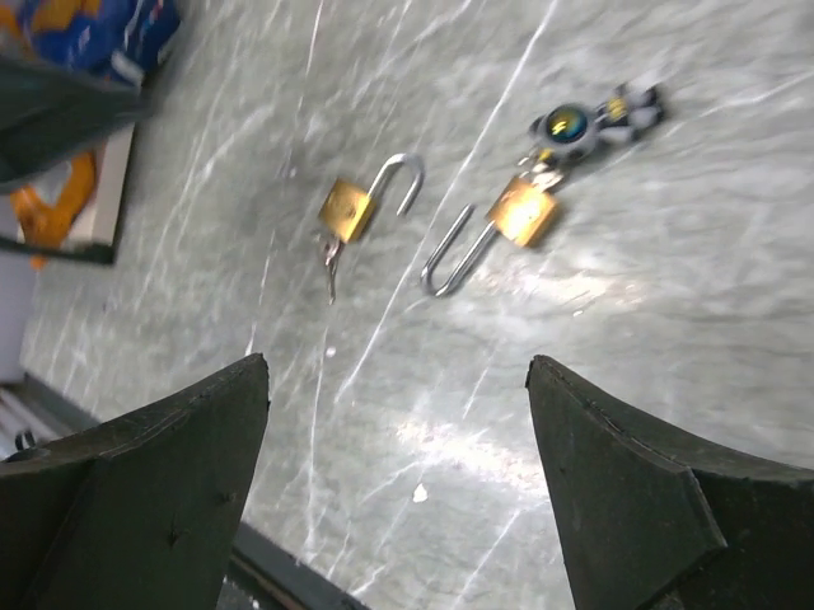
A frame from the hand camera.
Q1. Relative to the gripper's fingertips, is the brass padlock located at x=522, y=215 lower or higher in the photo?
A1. In the photo, the brass padlock located at x=522, y=215 appears higher than the gripper's fingertips.

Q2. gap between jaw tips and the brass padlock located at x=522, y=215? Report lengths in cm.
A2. Around 12.6 cm, I'd say.

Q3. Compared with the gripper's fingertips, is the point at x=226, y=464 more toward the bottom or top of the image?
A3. The point at x=226, y=464 is nearer the bottom of the image than the gripper's fingertips.

